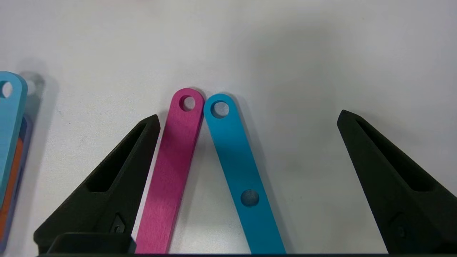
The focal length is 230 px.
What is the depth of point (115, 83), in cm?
13.7
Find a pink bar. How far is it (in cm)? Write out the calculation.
Location: (183, 123)
Edges: (154, 168), (187, 177)
Size in the image = sqrt((187 - 154)**2 + (177 - 168)**2) = 34 px
Actual size ~ 1.9 cm
Distance from the camera = focal length * actual size / size in the image = 230 * 1.9 / 34 = 12.9 cm
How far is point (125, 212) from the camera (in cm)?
8.6
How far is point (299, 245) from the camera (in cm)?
13.0
